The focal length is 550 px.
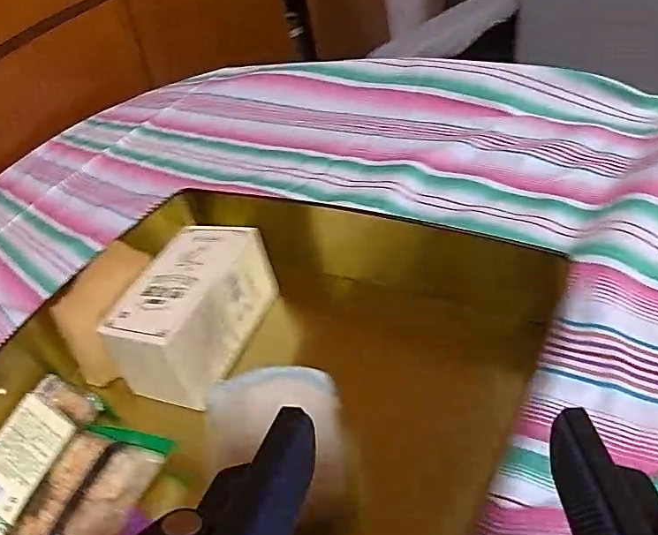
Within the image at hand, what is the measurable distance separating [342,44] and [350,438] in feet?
3.922

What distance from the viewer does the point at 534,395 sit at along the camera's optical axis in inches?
9.22

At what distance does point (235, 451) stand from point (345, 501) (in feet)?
0.175

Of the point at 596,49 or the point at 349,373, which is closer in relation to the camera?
the point at 349,373

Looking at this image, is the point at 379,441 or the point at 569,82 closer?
the point at 379,441

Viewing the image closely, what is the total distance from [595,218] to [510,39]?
74.2 centimetres

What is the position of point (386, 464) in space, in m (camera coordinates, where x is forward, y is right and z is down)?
(0.229, 0.023, 0.088)

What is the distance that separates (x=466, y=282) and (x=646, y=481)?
20.1cm

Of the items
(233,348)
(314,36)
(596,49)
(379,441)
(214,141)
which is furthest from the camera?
(314,36)

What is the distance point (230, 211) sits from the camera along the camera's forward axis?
35.7cm

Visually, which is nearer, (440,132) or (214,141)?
(440,132)

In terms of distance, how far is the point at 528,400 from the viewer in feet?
0.765

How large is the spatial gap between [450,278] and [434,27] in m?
0.598

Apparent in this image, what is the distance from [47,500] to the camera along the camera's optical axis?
216mm

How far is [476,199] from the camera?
36.1 cm

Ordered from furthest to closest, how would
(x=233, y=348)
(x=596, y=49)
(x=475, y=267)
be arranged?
1. (x=596, y=49)
2. (x=233, y=348)
3. (x=475, y=267)

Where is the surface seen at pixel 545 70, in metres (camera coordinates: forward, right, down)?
(0.433, 0.187, -0.179)

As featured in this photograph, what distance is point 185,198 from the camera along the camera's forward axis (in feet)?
1.211

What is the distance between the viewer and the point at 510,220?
0.330 metres

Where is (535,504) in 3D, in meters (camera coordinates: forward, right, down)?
(0.192, 0.080, 0.097)

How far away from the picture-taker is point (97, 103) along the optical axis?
0.842 m

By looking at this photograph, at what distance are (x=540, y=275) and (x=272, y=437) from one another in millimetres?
177

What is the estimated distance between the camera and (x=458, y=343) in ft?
0.887
